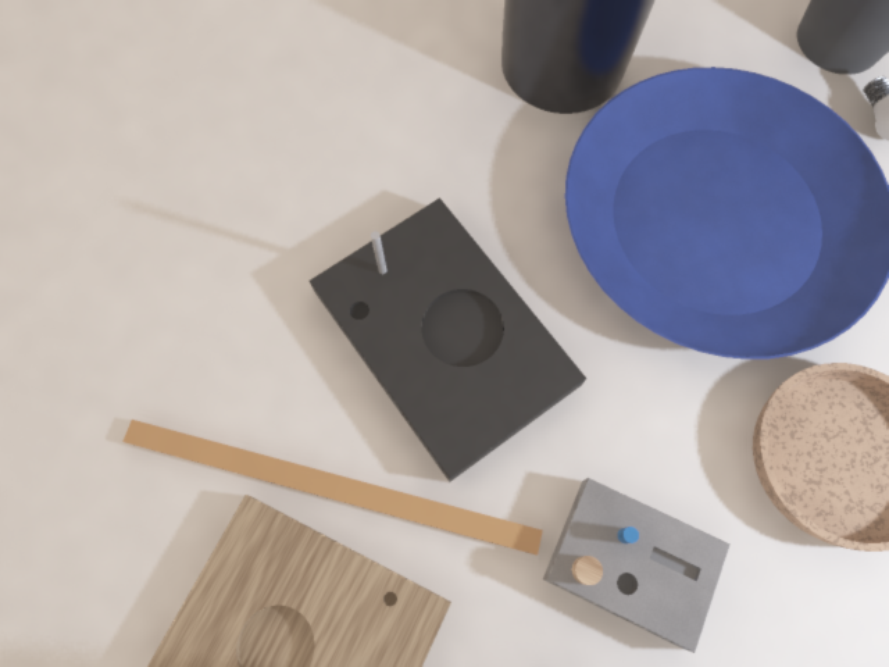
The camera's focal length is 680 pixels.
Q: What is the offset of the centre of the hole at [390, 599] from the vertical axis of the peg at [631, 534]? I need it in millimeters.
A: about 116 millimeters
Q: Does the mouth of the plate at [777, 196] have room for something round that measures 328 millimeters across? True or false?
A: false
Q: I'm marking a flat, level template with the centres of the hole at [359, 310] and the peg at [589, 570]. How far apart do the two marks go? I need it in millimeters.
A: about 172 millimeters
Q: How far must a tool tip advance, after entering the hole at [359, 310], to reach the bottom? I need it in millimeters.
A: about 4 millimeters
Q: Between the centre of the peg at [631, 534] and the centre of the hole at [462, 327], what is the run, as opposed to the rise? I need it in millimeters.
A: about 131 millimeters
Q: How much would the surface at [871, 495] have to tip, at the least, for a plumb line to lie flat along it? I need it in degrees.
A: about 90°
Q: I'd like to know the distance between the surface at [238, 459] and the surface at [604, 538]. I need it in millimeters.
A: about 187 millimeters
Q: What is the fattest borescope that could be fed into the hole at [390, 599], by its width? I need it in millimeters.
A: about 7 millimeters
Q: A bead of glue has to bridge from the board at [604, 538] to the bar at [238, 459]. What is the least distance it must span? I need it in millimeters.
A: about 7 millimeters
